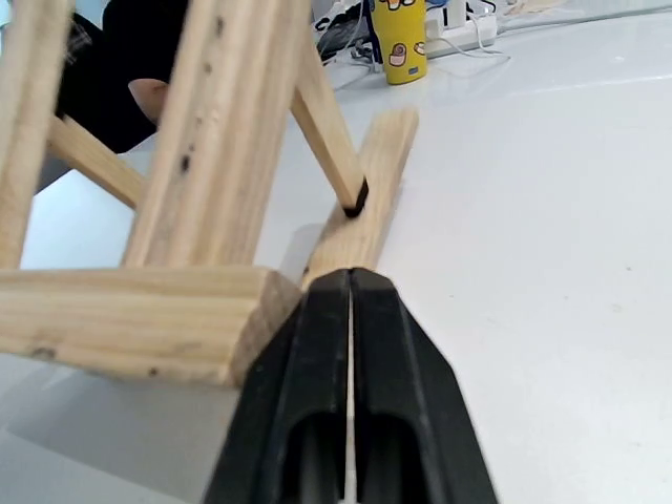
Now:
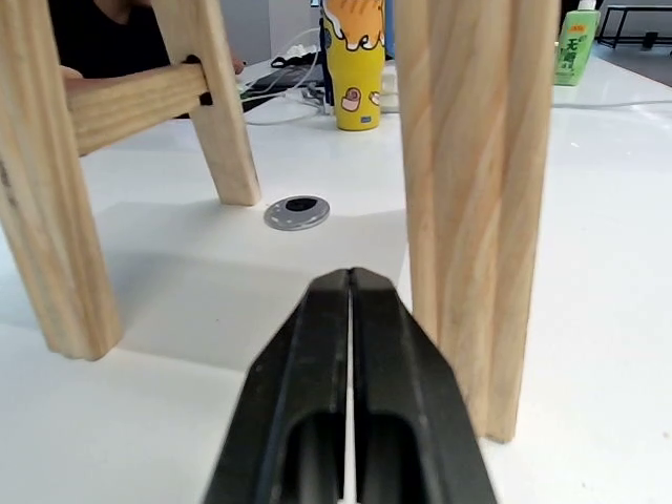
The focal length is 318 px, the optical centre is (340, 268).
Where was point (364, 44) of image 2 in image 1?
[405, 1]
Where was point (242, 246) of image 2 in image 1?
[326, 196]
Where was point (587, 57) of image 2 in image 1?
out of view
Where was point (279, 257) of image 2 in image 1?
hidden
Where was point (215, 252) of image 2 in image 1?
[309, 202]
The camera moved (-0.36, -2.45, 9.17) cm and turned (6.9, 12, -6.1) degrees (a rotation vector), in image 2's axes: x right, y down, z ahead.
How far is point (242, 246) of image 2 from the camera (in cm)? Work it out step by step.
In image 1: (326, 196)
Lens distortion: small
Corrected for the turn = (326, 196) rotated by (-6.9, -12, 6.1) degrees = (265, 229)
Shift in x = 265 - 242 = 23 px
Pixels from centre = 265 - 340 = -75 px
Depth = (focal length · move right - pixels from centre · move ahead) / shift = (318 · (-0.36) - (-75) · 9.17) / 23 = (-114.48 - (-687.75)) / 23 = 573.27 / 23 = 24.9 cm
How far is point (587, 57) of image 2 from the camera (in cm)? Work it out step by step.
In image 1: out of view, so can't triangulate
Estimated depth ≈ 59.4 cm
